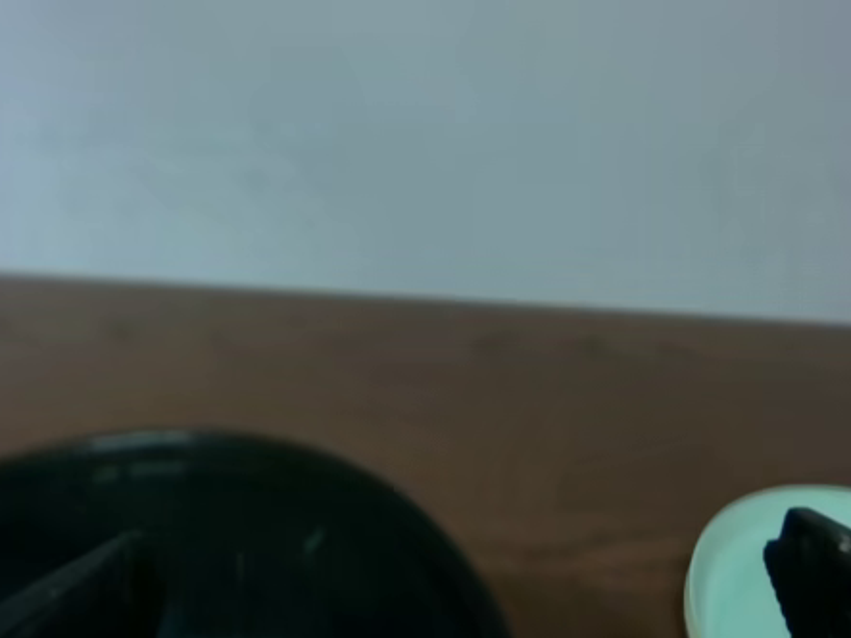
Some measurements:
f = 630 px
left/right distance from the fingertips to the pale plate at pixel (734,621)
13 cm to the right.
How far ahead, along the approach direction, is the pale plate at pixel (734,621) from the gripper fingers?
The pale plate at pixel (734,621): 14 cm.
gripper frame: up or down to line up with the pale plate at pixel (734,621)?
You'd move down.
